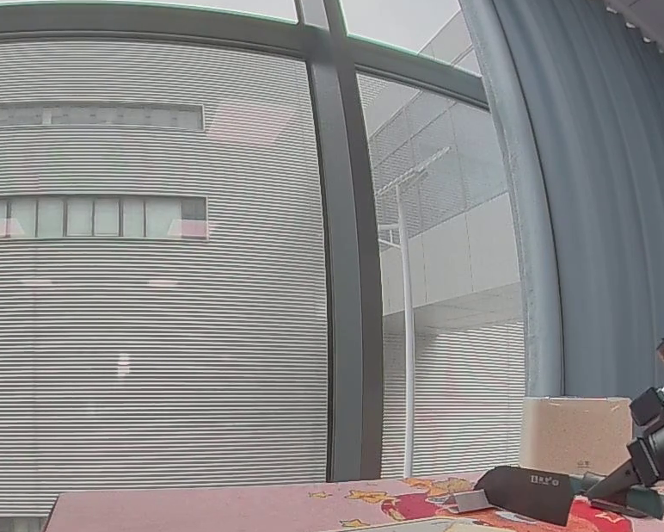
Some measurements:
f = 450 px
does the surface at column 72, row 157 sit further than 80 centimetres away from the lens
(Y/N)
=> Y
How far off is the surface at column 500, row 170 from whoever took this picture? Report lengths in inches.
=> 71.1
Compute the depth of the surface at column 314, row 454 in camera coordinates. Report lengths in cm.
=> 123.1
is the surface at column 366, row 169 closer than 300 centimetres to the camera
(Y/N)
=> Y
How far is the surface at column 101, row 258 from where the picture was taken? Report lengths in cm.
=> 108.2
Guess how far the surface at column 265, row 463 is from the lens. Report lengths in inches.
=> 45.6
